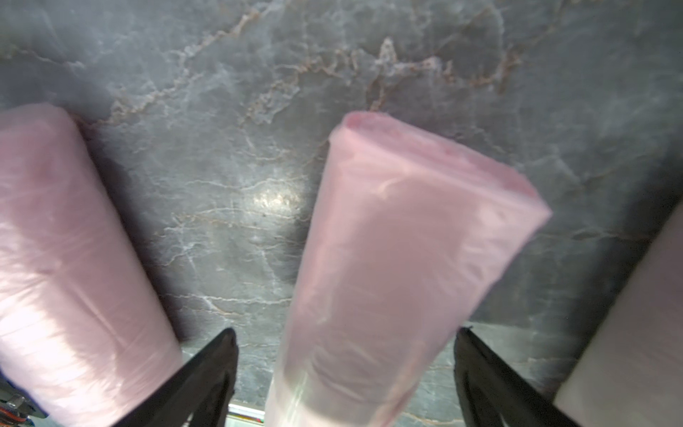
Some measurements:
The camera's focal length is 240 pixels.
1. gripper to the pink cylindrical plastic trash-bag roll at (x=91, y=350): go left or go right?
From what I can see, left.
